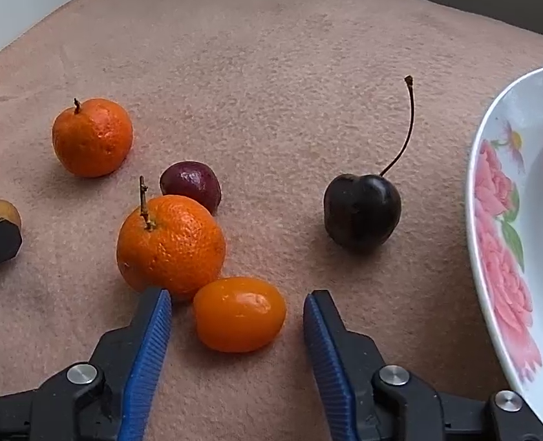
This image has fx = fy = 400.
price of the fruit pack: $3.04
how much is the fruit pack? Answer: the fruit pack is $3.04.
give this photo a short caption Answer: gripper reaching for a small orange fruit
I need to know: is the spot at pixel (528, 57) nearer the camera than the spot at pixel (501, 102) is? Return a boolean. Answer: false
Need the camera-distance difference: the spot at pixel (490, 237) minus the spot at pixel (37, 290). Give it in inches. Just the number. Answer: -1.8
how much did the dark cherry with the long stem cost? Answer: i can't tell what it cost from the photo.
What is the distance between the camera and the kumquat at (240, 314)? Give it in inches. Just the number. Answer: 4.5
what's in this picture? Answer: a gripper is reaching around a small orange fruit on a pinkish-tan surface, with other orange and dark fruits nearby and part of a white floral dish on the right.
